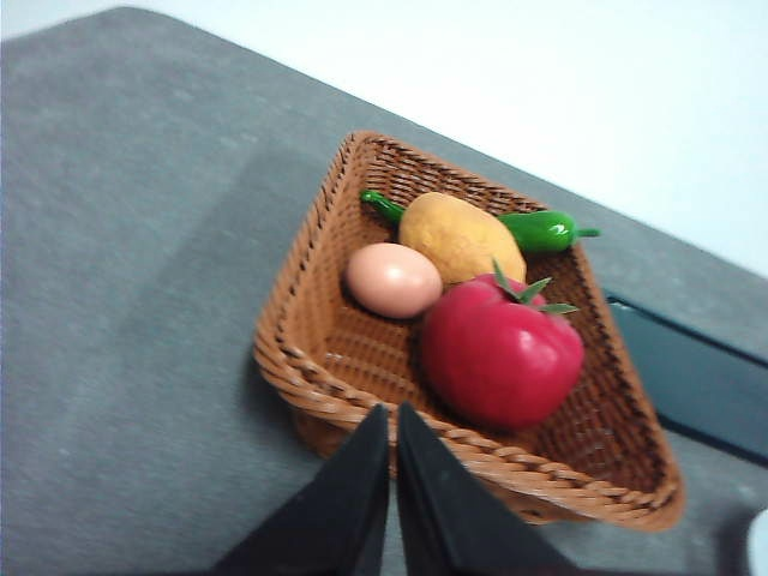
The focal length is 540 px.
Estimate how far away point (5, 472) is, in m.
0.193
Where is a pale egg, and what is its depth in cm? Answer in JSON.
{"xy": [393, 279], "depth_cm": 31.0}
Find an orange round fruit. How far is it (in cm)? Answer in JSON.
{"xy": [462, 238], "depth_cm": 34.6}
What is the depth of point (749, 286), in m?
0.762
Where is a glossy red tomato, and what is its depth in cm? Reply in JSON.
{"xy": [501, 353], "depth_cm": 25.2}
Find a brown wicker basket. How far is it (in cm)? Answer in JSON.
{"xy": [359, 361], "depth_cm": 29.6}
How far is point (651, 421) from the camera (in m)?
0.266
